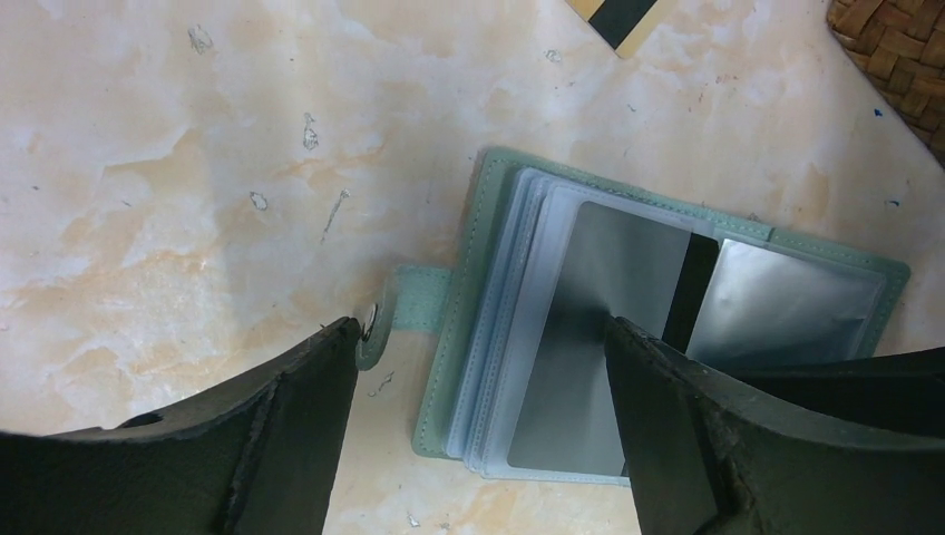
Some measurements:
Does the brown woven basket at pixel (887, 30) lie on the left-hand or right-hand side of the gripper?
right
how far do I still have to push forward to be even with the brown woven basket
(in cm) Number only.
7.3
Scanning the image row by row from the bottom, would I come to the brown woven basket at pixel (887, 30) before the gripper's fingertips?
no
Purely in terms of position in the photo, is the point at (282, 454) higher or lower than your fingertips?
lower
